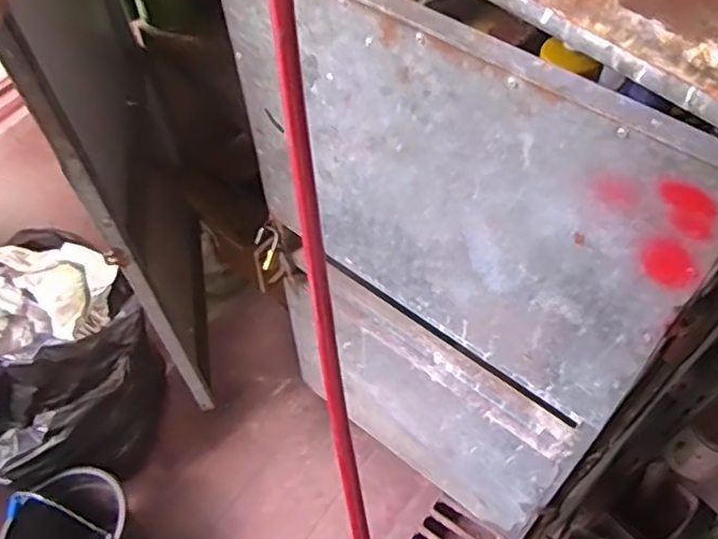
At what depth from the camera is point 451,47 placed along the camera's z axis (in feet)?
1.717

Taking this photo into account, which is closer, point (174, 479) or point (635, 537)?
point (635, 537)

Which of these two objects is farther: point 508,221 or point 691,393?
point 691,393

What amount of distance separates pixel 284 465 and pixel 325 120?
43.84 inches

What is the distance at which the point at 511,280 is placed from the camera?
676 millimetres

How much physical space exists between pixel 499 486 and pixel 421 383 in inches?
9.48

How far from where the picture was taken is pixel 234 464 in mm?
1657

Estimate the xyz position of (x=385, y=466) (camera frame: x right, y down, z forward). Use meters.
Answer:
(0.069, 0.501, 1.626)

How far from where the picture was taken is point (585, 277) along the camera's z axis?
59.4cm

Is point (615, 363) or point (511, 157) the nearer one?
point (511, 157)

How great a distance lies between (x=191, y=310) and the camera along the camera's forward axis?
1.472 m

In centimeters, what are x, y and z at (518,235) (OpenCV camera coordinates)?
(15.5, -3.2, 62.1)

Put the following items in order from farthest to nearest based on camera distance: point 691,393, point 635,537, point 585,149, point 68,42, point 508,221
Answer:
point 635,537
point 68,42
point 691,393
point 508,221
point 585,149

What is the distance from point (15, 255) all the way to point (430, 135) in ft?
3.732

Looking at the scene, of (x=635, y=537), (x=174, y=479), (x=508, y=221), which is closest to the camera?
(x=508, y=221)

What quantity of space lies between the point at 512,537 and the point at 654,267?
815 mm

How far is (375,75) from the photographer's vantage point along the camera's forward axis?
61.1cm

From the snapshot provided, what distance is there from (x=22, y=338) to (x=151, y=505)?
0.547 m

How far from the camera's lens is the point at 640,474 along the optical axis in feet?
4.322

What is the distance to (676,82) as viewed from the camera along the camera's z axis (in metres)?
0.441

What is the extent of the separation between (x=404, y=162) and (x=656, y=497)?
106.0cm

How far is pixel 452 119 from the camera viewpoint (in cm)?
57.6

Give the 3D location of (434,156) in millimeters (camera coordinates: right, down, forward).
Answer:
(74, -110, 632)
